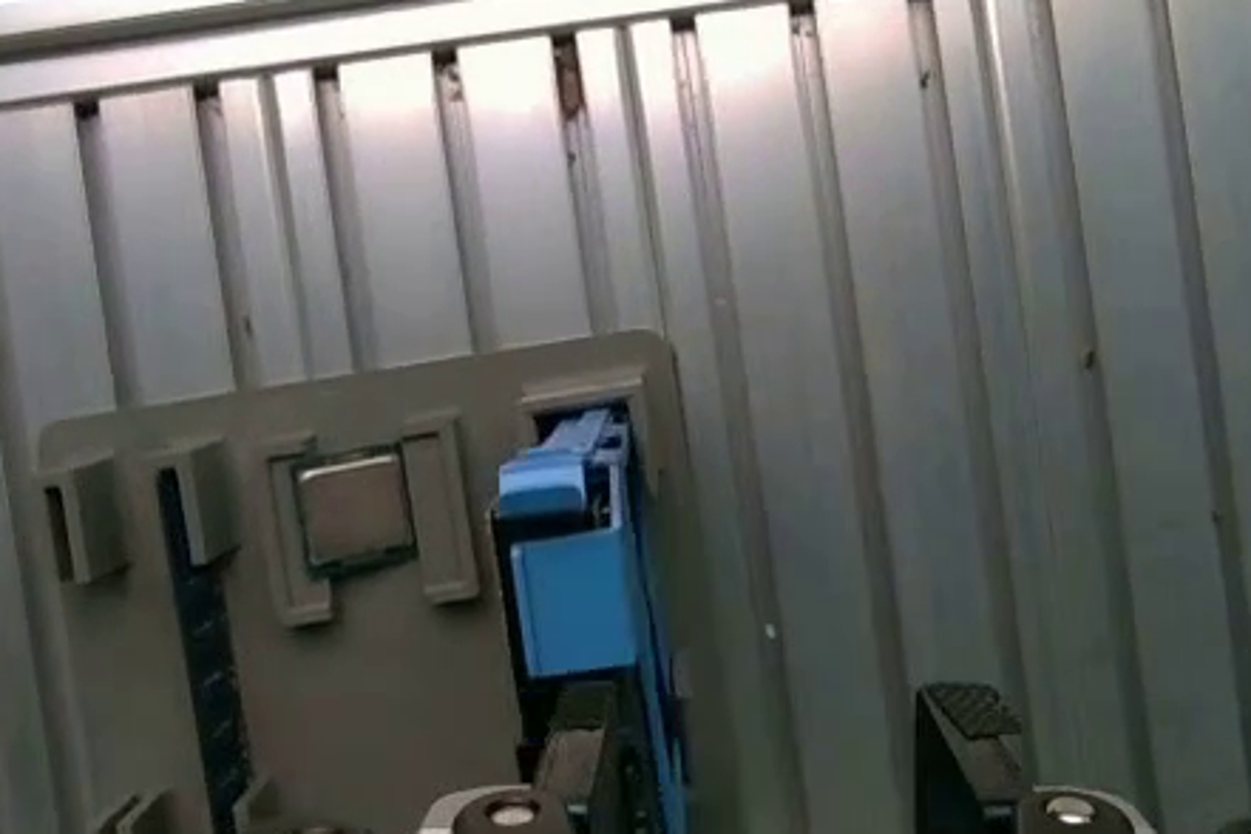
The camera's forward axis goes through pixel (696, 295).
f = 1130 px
Roughly where is the disk relative to the camera, in millimetres? Use x right, y down, z forward for the axes and give x, y, z.

[-23, 53, 216]

pos of the small square chip relative to cam, x right, y down, z forward, in millimetres

[-108, 68, 356]

